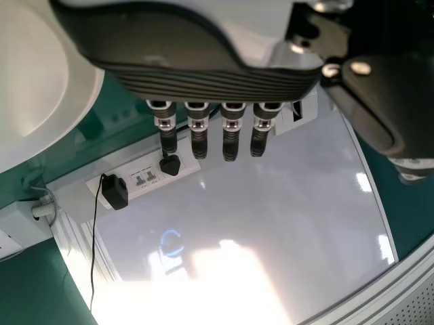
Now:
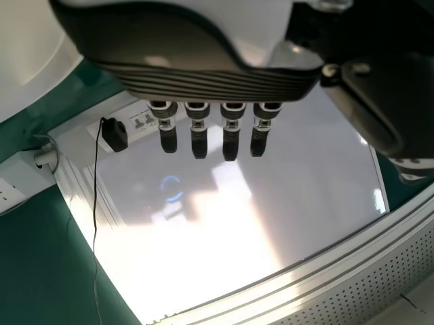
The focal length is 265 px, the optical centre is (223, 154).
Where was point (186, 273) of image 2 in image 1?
out of view
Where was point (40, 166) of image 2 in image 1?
[37, 218]
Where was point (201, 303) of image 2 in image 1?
out of view
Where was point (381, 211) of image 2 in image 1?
[389, 260]
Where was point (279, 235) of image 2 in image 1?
[285, 293]
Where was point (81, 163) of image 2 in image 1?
[80, 218]
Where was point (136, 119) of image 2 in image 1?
[138, 176]
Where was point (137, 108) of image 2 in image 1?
[139, 165]
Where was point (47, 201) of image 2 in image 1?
[43, 254]
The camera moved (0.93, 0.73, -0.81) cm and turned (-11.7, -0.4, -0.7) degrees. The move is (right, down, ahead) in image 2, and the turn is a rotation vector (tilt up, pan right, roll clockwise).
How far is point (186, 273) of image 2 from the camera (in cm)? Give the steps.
Match in image 1: out of view, so can't triangulate
Depth by eye ≈ 56.8 cm
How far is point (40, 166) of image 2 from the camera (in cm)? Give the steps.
Match in image 1: (37, 218)
Lens distortion: too large to triangulate
Depth by eye ≈ 49.8 cm
